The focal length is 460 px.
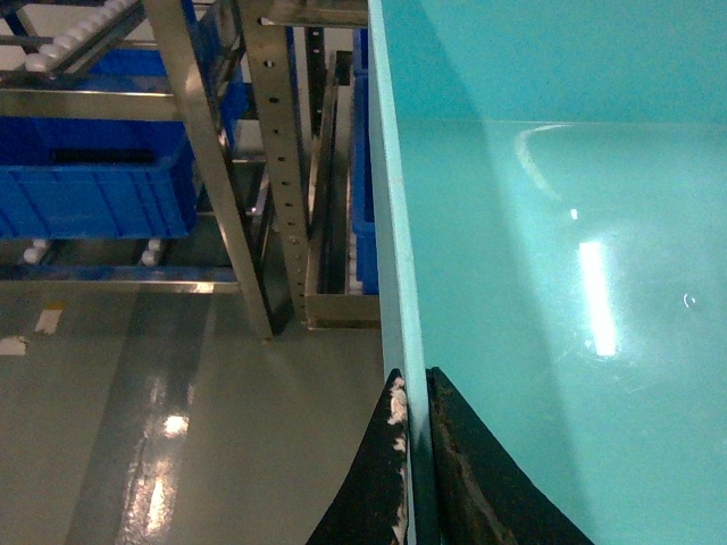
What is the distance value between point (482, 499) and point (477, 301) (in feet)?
0.480

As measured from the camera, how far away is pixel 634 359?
202 mm

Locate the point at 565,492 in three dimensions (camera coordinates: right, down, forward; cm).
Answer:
(7.3, 7.9, 17.4)

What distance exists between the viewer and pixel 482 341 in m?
0.199

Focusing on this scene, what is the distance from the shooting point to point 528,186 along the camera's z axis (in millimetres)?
233

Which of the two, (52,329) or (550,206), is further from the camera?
(52,329)

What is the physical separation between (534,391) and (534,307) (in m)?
0.038

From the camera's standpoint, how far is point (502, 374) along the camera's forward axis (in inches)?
7.62

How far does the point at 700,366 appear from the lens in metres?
0.203

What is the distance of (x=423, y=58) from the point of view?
0.214 metres

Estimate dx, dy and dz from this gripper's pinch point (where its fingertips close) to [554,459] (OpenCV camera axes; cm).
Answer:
(6.3, 4.6, 8.0)

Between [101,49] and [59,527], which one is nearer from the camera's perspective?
[101,49]

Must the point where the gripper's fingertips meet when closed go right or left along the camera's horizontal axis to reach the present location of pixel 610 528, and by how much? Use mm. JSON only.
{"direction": "right", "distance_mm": 79}

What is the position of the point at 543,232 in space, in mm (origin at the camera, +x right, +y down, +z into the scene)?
(83, -25, 224)

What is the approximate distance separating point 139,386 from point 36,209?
43.3 cm

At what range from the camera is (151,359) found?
1092 millimetres

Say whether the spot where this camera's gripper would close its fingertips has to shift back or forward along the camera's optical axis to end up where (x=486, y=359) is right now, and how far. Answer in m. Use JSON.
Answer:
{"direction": "forward", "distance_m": 0.096}

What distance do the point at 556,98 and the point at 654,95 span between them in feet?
0.173

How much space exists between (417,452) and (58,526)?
1.084 metres

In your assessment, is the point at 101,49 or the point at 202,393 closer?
the point at 101,49

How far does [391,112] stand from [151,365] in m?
1.122

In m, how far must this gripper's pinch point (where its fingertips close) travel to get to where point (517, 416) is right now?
0.105

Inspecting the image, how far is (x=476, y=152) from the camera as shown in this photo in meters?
0.238

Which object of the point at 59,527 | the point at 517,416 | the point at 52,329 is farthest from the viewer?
the point at 52,329

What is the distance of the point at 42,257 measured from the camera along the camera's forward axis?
3.086ft

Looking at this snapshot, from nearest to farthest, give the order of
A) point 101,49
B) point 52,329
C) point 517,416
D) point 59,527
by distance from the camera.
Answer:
point 517,416
point 101,49
point 59,527
point 52,329

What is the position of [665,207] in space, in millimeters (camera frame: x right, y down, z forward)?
(150, -39, 235)
